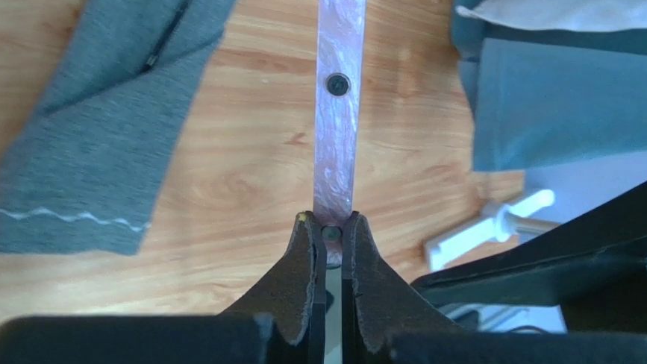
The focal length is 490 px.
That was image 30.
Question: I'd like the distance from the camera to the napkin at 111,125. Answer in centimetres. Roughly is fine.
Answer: 28 cm.

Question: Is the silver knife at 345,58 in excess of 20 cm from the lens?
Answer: No.

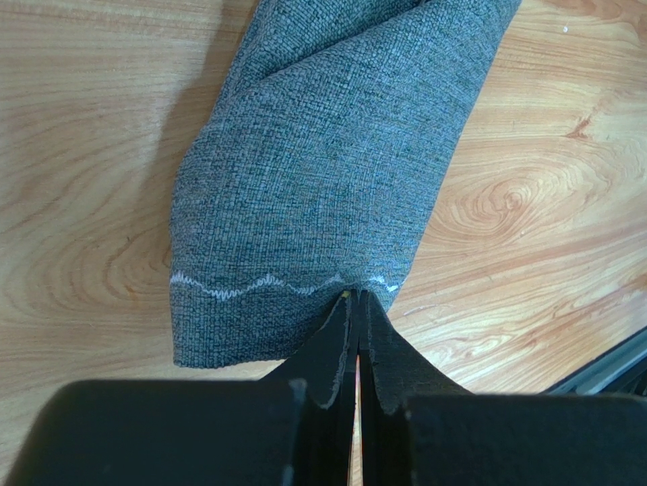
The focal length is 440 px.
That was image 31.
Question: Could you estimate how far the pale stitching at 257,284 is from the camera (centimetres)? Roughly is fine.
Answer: 11 cm.

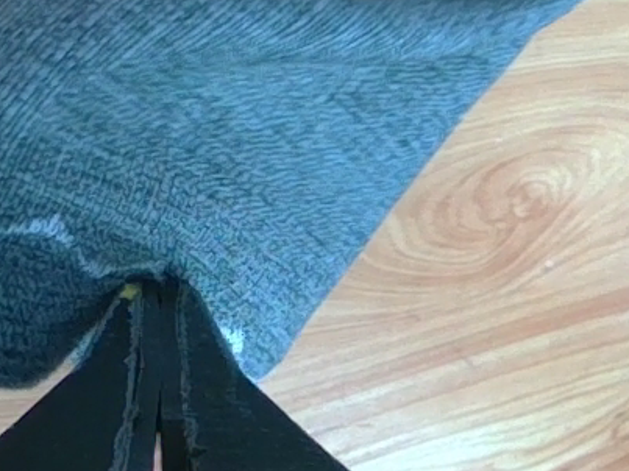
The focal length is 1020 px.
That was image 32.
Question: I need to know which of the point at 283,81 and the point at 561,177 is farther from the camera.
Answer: The point at 561,177.

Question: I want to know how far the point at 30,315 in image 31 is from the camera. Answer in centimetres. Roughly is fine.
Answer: 12 cm.

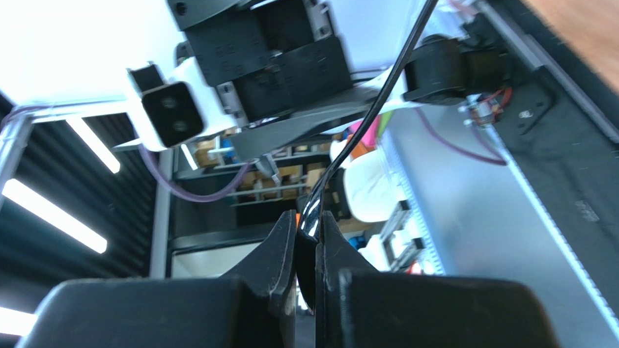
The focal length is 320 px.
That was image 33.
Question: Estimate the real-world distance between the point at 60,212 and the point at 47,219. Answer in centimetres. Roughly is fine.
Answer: 13 cm.

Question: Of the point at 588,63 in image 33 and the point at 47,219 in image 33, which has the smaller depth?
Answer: The point at 588,63 in image 33.

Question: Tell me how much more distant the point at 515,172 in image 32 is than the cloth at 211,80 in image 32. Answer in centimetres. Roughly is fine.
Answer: 10 cm.

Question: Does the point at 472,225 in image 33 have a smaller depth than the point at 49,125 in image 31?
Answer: No.

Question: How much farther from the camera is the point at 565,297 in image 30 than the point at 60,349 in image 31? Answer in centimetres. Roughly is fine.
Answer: 8 cm.

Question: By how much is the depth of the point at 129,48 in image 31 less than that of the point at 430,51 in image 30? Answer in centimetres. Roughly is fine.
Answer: 44 cm.

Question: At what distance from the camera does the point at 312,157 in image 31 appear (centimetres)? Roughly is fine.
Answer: 12 cm.

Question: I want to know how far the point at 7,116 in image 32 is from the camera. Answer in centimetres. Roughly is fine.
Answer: 12 cm.

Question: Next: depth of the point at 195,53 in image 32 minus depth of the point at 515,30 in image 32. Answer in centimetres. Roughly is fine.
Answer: -4 cm.

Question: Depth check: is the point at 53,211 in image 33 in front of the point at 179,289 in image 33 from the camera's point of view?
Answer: No.

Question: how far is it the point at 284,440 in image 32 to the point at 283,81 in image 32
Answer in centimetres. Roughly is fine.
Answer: 7 cm.

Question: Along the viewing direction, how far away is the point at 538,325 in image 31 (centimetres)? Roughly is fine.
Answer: 29 cm.

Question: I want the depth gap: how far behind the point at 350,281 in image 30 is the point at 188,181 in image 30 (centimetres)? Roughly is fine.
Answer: 26 cm.

